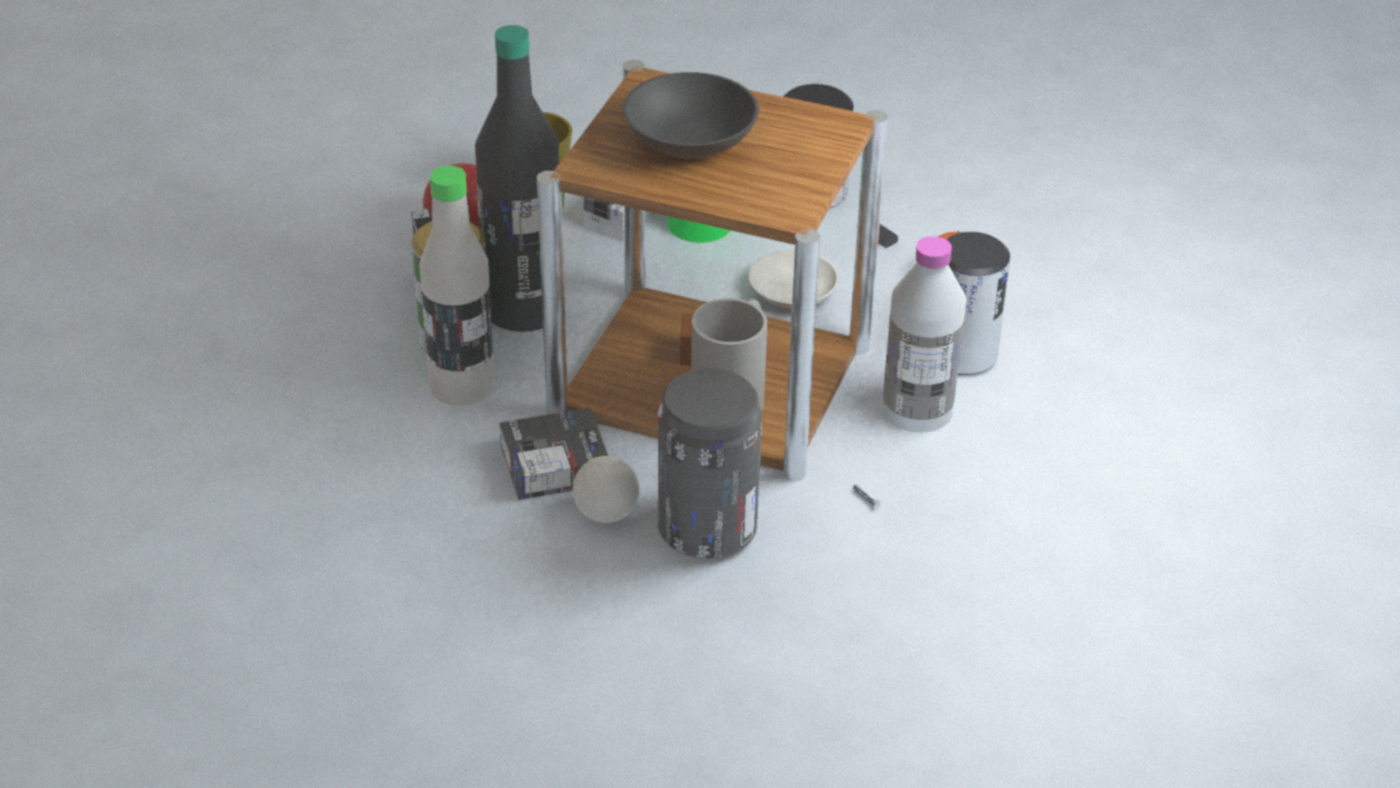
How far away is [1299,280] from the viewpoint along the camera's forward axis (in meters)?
2.19

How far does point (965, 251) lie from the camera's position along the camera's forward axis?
200.8cm

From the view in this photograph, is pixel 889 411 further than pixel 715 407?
Yes

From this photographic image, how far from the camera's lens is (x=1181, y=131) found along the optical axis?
2.39m

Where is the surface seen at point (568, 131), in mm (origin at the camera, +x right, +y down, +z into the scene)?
(-131, -262, 2220)

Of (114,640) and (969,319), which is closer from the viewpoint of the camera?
(114,640)

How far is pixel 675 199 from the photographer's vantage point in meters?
1.83

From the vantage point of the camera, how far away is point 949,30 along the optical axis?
2544 mm

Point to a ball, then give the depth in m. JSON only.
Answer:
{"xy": [606, 489], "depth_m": 1.866}

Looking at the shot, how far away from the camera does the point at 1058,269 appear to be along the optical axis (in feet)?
7.20

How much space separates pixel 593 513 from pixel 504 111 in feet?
1.23

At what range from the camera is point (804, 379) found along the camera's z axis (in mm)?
1875

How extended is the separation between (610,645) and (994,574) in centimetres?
33.0

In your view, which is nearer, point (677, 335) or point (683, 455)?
point (683, 455)

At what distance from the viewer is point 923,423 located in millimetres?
1994

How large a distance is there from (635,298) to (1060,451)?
1.421 feet

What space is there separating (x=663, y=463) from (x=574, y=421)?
6.36 inches

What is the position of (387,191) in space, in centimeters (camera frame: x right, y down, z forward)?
(-32.0, -20.7, 228.1)
